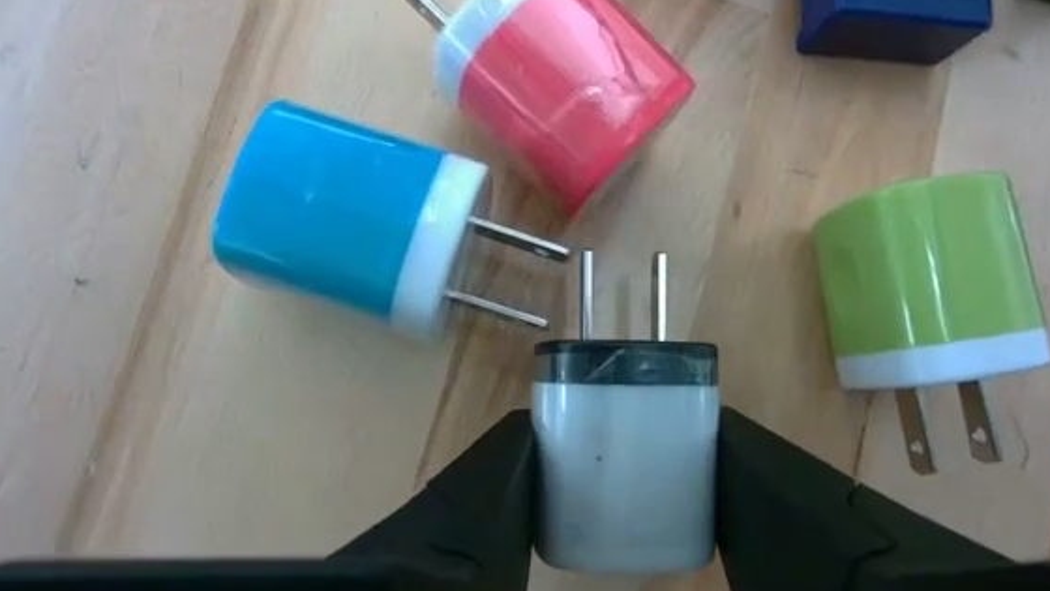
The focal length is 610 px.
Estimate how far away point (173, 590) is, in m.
0.034
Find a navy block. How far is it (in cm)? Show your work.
Position in the image: (904, 21)
Edges: (801, 22), (990, 22)
Size in the image = 990 - 801 = 189 px
Real size: about 3.5 cm
Distance = focal length * real size / size in the image = 610 * 3.5 / 189 = 11.3 cm
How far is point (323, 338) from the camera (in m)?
0.109
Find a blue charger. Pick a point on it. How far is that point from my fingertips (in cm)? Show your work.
Where the fingertips would meet: pixel (626, 431), depth: about 11.0 cm
Blue charger: pixel (345, 218), depth: about 8.4 cm
Forward = object depth - fingertip depth = 8.4 - 11.0 = -2.6 cm
Right of the fingertips: about -4.1 cm
Down from the fingertips: about -3.4 cm
Distance = sqrt(forward^2 + right^2 + down^2) = sqrt((-2.6)^2 + (-4.1)^2 + (-3.4)^2) = 5.9 cm
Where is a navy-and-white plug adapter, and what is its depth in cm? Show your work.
Position in the image: (625, 400)
Edges: (533, 411), (719, 411)
Size in the image = 719 - 533 = 186 px
Real size: about 2.7 cm
Distance = focal length * real size / size in the image = 610 * 2.7 / 186 = 8.9 cm
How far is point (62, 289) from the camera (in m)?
0.104
